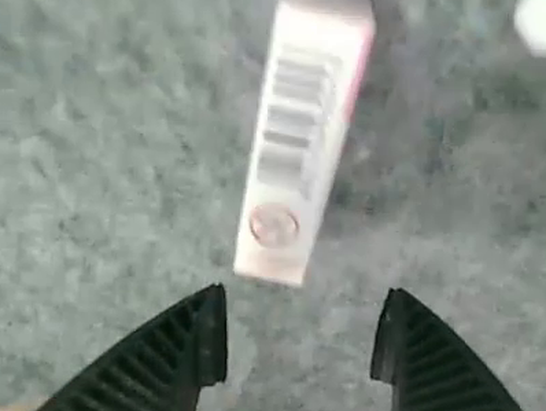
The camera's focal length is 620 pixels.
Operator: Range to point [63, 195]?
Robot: approximately 14.5 cm
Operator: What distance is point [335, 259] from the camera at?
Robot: approximately 15.0 cm
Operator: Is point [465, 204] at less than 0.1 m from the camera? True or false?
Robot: false
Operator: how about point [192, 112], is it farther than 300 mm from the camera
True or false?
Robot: false
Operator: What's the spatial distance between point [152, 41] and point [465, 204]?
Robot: approximately 7.5 cm
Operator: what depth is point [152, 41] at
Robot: approximately 12.1 cm
